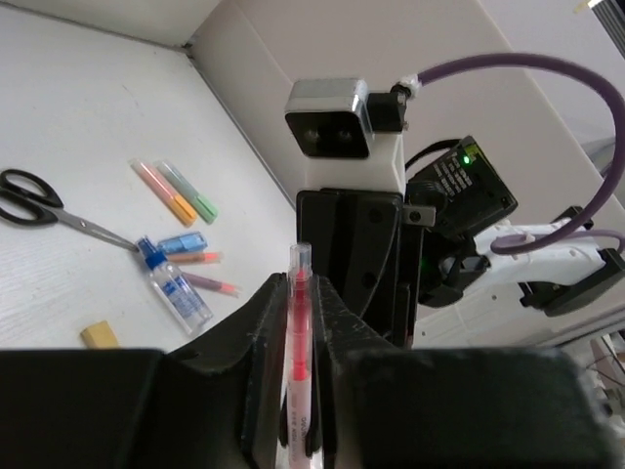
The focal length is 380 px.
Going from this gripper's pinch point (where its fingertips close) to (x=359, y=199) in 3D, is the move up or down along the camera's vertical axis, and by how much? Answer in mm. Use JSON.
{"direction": "up", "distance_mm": 37}

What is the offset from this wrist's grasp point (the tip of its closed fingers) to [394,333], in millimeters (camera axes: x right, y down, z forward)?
(51, 37, 69)

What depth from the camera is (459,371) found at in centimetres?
3.3

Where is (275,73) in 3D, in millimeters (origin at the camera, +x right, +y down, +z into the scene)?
(-90, -381, 872)

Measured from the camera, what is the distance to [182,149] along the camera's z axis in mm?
660

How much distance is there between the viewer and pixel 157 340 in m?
0.431

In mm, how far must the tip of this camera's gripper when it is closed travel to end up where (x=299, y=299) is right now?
7

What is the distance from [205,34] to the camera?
0.900m

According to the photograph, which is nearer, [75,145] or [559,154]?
[75,145]

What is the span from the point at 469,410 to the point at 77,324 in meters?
0.425

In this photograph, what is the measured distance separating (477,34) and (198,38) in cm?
62.4

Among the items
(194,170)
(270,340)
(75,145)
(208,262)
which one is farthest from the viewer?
(194,170)

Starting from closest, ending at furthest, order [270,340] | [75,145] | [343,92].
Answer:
[270,340]
[343,92]
[75,145]

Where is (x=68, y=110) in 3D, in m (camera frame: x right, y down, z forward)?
(-0.328, -0.172, 0.503)

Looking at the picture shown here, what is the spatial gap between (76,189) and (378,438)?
0.517m

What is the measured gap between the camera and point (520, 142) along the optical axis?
0.746m

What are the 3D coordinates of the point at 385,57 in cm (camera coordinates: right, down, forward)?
(14.4, -37.8, 78.5)

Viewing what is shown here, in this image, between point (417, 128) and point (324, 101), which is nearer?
point (324, 101)

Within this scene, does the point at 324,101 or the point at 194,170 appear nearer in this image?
the point at 324,101

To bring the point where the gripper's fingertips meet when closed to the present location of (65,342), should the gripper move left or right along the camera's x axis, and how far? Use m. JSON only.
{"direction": "left", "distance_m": 0.229}

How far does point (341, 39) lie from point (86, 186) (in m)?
0.597

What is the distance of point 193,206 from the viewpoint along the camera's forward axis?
59.8 centimetres

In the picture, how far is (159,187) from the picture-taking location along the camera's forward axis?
1.808 ft

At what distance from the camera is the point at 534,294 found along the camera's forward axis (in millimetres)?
480

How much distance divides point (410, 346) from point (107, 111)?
553 millimetres

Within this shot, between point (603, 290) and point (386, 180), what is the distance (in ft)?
1.268

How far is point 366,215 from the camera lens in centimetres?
19.8
